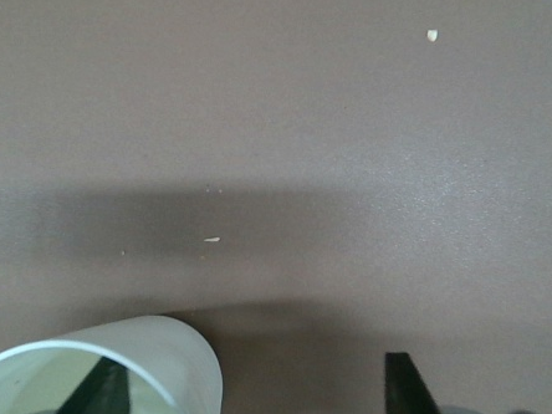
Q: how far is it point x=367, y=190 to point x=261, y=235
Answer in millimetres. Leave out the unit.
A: 48
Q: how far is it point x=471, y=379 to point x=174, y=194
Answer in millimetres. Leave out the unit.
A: 145
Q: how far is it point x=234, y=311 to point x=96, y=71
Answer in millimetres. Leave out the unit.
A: 120
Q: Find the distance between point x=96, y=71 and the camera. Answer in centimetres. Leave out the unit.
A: 21.0
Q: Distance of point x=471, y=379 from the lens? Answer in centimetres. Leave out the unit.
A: 19.6
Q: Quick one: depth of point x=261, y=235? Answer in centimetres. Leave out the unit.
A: 20.3
